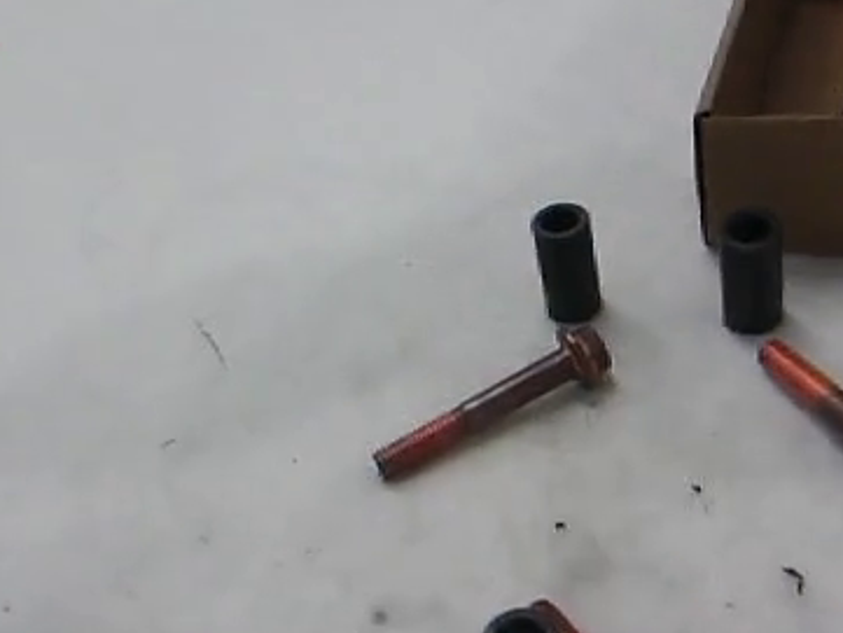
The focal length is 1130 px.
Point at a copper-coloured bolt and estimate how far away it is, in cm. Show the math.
Pixel: (582, 358)
Edge pixels: (376, 459), (604, 345)
Size in pixels = sqrt((604 - 376)**2 + (459 - 345)**2) = 255 px
Actual size ~ 6.9 cm
Depth = focal length * actual size / size in pixels = 1130 * 6.9 / 255 = 30.6 cm
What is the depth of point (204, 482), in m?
0.316
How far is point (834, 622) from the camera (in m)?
0.259
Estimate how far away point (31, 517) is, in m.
0.318
